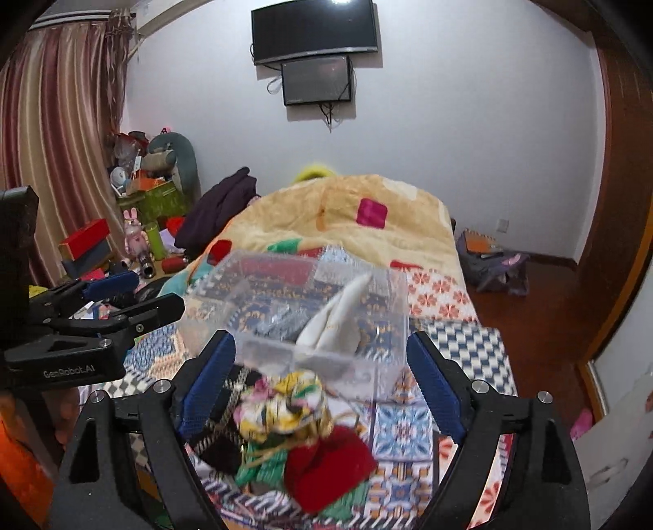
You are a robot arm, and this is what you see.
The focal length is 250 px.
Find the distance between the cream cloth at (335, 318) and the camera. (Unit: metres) 0.251 m.
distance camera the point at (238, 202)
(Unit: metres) 0.890 m.
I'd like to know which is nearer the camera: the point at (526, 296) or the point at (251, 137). The point at (526, 296).
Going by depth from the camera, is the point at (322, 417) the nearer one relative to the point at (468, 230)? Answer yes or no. Yes.
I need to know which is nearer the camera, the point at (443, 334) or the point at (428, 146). The point at (443, 334).
